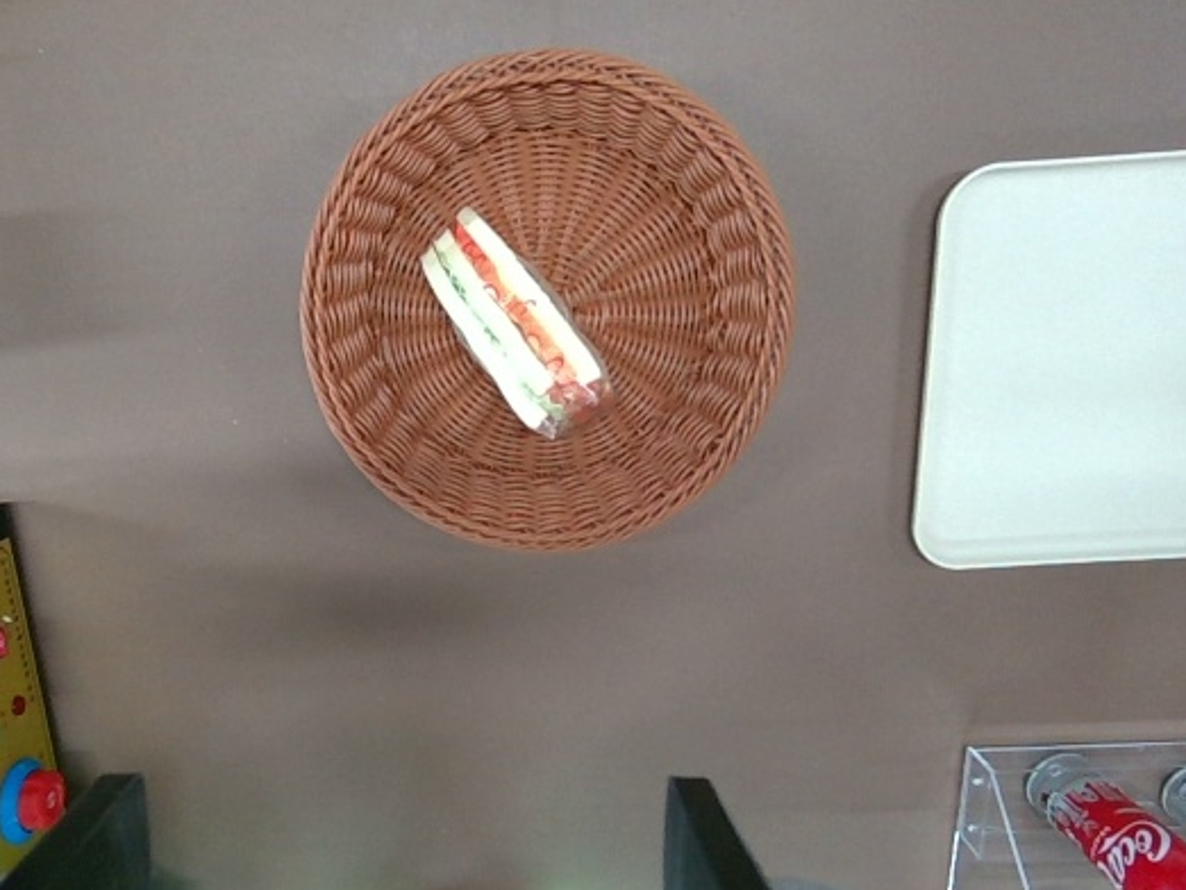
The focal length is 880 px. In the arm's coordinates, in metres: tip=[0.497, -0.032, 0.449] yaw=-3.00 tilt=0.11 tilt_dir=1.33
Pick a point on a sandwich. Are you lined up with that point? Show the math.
Sandwich: pixel (519, 323)
Spot straight below the gripper: (483, 412)
Offset right in the picture ≈ 0.023 m
Offset up in the picture ≈ 0.063 m
Picture right, in the arm's axes = (cos(yaw), sin(yaw)) = (cos(-3.00), sin(-3.00)) = (-0.990, -0.141)
Picture up, in the arm's axes = (-sin(yaw), cos(yaw)) = (0.141, -0.990)
Move = offset right × picture right + offset up × picture up = 0.023 × (-0.990, -0.141) + 0.063 × (0.141, -0.990) = (-0.014, -0.066) m
New position = tip + move = (0.497, -0.032) + (-0.014, -0.066) = (0.483, -0.098) m
Length of the move = √((-0.014)² + (-0.066)²) = 0.067 m
Lined up (within 0.02 m)? 0.067 ≥ 0.02, so no
